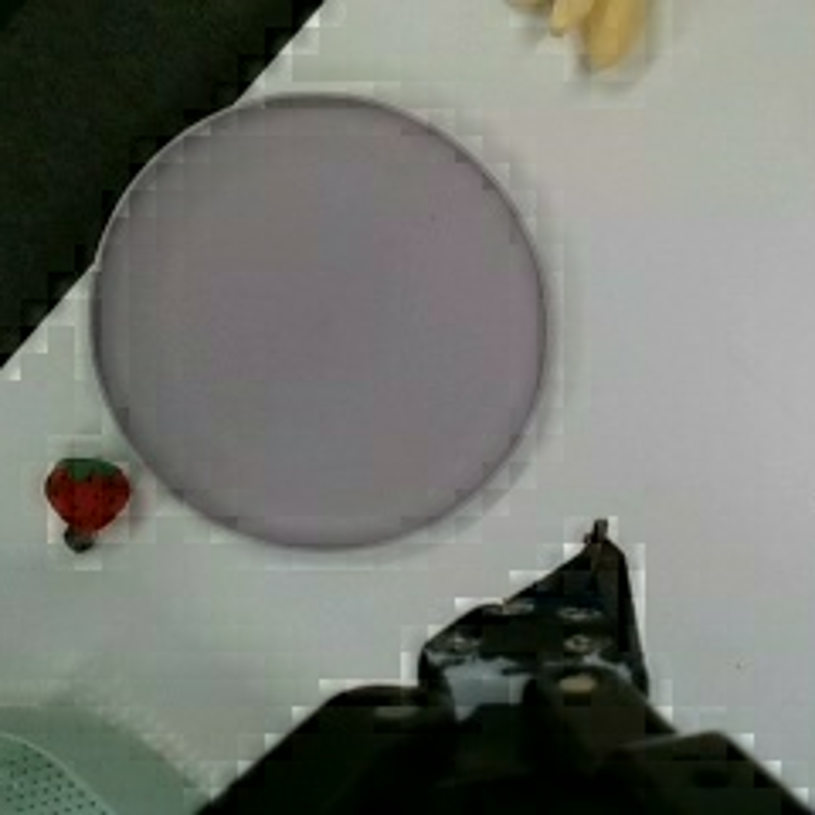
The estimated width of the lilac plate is 21.9 cm.
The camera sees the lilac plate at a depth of 51.3 cm.
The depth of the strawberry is 51.9 cm.
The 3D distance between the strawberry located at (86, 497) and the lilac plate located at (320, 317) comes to 14.6 cm.
